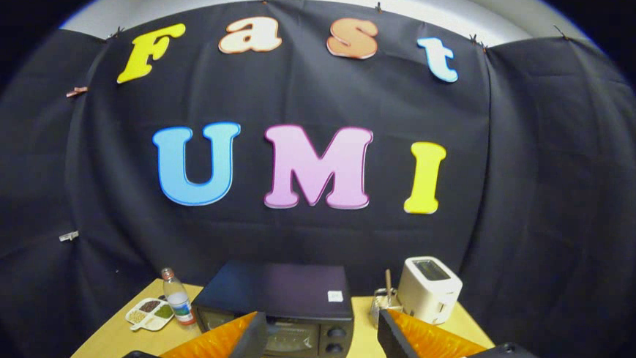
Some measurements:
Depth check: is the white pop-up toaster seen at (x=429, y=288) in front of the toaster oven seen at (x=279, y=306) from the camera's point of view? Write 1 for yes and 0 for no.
0
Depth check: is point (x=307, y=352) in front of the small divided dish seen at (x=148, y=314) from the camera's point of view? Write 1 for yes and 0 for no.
1
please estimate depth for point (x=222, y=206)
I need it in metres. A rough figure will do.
0.81 metres
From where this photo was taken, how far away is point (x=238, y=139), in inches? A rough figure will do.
32 inches
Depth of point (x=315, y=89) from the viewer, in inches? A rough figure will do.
33 inches
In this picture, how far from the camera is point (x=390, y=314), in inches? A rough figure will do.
5 inches
